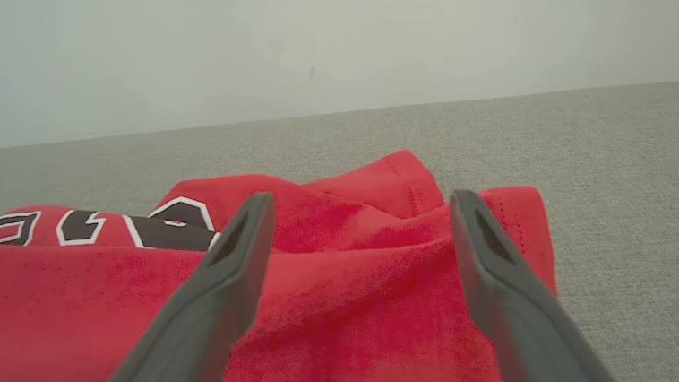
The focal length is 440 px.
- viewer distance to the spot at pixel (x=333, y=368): 0.17 metres
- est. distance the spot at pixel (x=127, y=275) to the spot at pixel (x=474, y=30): 0.50 metres
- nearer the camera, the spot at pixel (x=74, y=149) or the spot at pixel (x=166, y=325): The spot at pixel (x=166, y=325)
